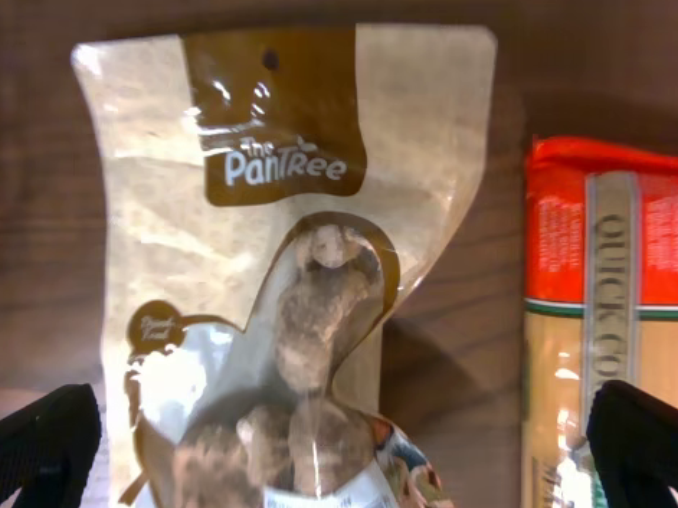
Tell me the distance between the camera and the red-and-gold packet at (636, 313). Give it in inches.
Answer:
Around 7 inches.
The point at (242, 207) and the point at (59, 465): which is further from the camera?
Answer:
The point at (242, 207).
Checking: how far is the brown snack pouch at (292, 285) from my camera right now, in inches?
Answer:
Around 7 inches.
Measured from the camera, is the point at (314, 56) farther than the point at (507, 180)?
Answer:
No.
Distance from camera to the point at (575, 438): does it exceed 5.6 inches?
Answer:
Yes.
What's the distance from my viewpoint to the point at (651, 266), in inches?
Answer:
Around 7 inches.
dist the brown snack pouch at (292, 285) to the point at (651, 266), in inches?
Answer:
Around 5 inches.
